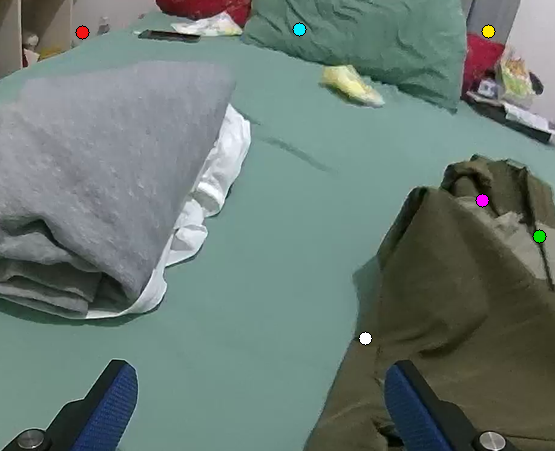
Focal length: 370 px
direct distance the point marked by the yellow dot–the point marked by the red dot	1.884 m
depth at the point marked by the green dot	0.371 m
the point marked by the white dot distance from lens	0.248 m
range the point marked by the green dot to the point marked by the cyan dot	0.790 m
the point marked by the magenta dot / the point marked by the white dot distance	0.235 m
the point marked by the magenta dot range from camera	0.373 m
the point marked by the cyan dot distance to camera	0.899 m
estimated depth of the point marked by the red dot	1.429 m
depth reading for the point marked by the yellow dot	1.367 m
